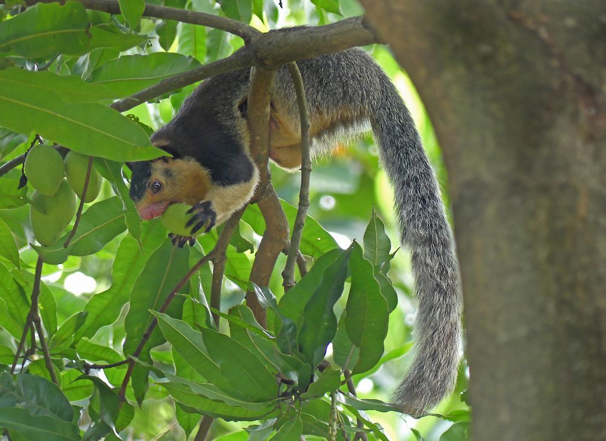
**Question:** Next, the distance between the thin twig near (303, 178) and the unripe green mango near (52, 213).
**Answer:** 257 mm.

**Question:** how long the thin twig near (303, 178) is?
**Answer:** 224 mm.

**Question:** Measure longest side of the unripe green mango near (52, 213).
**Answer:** 61 mm.

